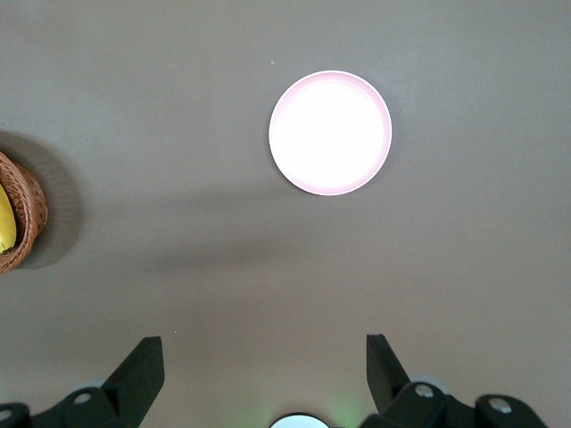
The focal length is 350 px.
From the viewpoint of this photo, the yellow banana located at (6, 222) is 583 mm away.
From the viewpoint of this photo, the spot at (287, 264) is 633 mm away.
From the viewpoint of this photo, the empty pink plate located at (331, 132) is 570 mm away.
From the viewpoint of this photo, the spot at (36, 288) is 668 mm away.
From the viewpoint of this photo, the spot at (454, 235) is 607 mm away.
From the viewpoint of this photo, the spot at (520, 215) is 594 mm away.
